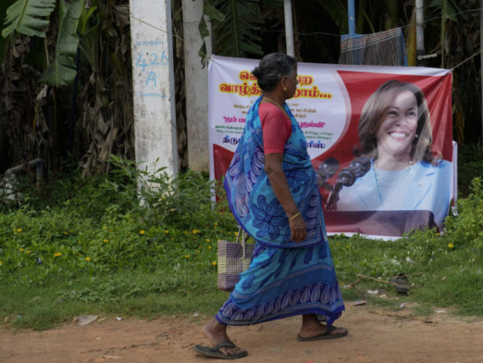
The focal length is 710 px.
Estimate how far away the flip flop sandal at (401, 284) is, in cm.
551.6
